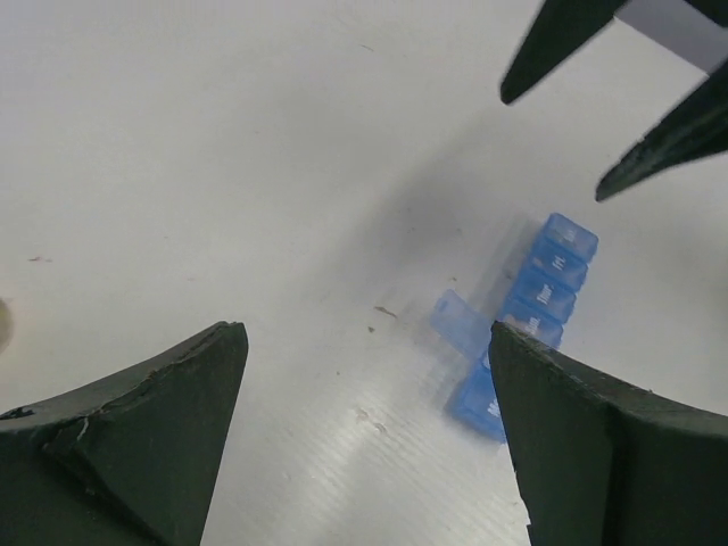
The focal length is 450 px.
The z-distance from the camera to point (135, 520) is 8.2 cm.
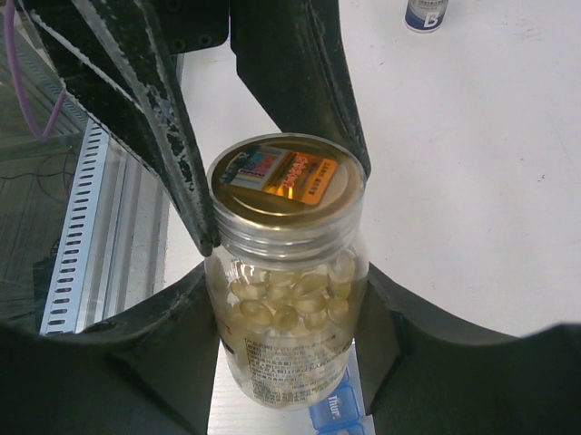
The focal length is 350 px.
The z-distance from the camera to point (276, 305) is 9.5 cm.
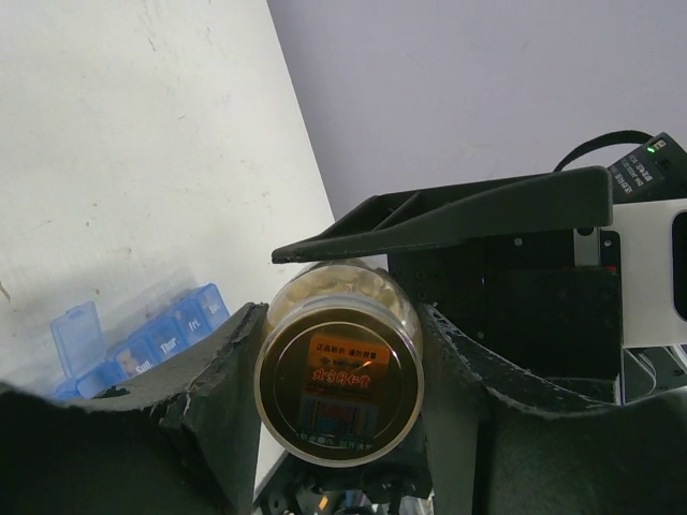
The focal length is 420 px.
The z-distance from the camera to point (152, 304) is 32.2 cm.
